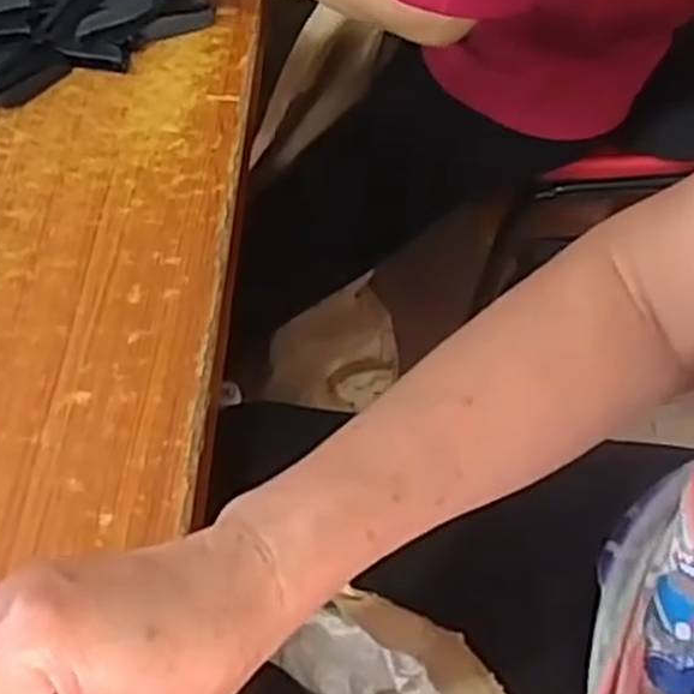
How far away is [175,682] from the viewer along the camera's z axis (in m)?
0.30

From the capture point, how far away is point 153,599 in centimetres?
30.0

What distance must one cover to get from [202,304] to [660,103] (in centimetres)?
50.3

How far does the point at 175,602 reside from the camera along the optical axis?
303 millimetres

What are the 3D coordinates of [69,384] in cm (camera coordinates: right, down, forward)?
(-16.0, 2.0, 49.6)

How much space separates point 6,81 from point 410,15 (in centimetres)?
31.0

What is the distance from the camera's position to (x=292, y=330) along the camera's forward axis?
103.8 centimetres

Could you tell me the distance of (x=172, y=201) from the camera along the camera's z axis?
576 mm

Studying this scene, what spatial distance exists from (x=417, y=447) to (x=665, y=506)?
21.6 centimetres

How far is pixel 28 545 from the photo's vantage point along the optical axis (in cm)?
44.5

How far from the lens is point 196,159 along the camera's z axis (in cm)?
59.5

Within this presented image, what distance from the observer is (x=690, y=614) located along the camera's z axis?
1.173ft

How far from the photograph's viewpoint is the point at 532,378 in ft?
1.20

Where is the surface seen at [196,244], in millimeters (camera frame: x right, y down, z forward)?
(-98, -68, 552)

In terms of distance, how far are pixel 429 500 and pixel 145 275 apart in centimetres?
26.9

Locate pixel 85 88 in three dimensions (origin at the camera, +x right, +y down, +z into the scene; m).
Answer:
(-0.203, -0.201, 0.646)

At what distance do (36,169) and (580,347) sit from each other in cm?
40.7
